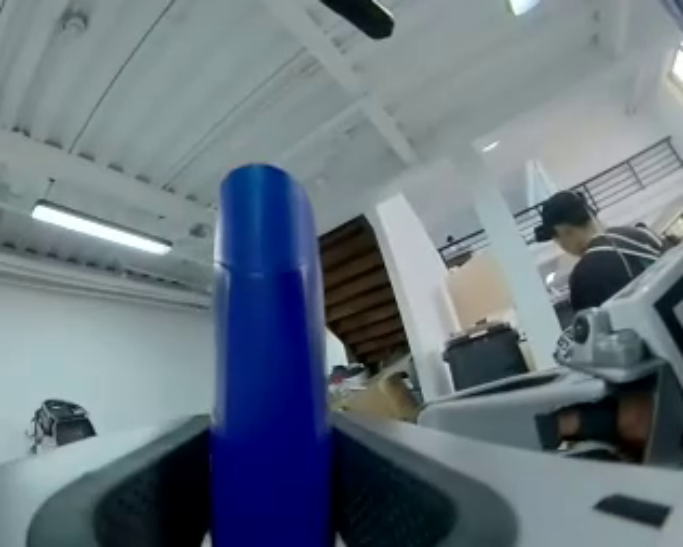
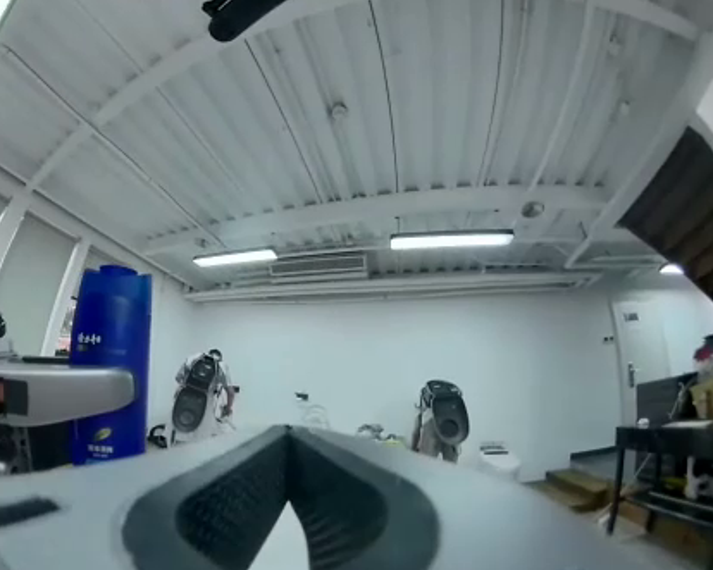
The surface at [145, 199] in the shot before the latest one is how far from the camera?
2.1 m

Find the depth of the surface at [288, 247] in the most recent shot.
3.1 m

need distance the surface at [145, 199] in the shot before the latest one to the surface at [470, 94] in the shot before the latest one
2.6 m

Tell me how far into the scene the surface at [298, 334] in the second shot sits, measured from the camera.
3.6 m

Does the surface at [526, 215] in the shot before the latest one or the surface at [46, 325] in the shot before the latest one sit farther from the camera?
the surface at [526, 215] in the shot before the latest one

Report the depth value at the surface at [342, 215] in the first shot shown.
3.0 m

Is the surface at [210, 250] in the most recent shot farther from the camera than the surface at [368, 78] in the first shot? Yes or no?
yes

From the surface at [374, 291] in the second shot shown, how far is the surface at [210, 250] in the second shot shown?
2.2 m

